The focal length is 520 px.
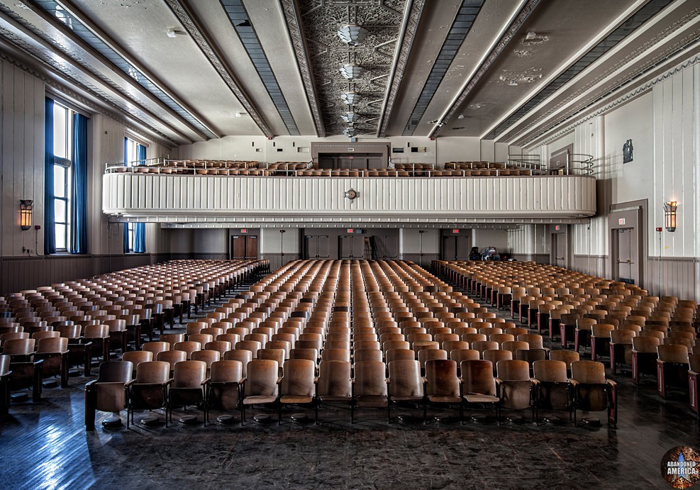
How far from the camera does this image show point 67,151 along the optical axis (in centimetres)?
1721

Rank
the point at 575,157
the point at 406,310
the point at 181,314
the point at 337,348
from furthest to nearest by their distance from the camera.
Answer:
the point at 575,157 > the point at 181,314 > the point at 406,310 > the point at 337,348

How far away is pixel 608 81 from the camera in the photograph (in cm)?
1463

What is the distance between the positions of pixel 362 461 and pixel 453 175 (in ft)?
50.7

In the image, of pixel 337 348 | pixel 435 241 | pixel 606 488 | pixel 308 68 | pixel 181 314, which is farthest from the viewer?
pixel 435 241

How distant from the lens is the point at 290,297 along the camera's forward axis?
36.5ft

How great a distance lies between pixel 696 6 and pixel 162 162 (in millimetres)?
20493

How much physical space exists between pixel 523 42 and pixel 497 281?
20.4 ft

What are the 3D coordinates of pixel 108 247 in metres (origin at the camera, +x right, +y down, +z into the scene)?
(-8.97, 0.08, 19.27)

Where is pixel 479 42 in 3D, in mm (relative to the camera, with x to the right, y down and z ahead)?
(3327, -5179, 13228)

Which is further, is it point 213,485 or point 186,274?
point 186,274

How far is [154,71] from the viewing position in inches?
620

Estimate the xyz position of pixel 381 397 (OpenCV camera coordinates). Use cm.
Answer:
(35, 167, 565)

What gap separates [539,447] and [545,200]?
14164 mm

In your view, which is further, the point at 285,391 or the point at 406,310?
the point at 406,310

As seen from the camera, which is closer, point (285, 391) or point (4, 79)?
point (285, 391)

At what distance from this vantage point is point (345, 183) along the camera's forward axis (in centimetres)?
1909

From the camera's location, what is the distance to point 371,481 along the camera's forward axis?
4.14 meters

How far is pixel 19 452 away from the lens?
4.75 meters

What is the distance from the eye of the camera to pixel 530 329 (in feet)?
36.1

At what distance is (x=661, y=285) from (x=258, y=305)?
10455mm

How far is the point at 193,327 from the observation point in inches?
316

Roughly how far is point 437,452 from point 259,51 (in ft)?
40.8
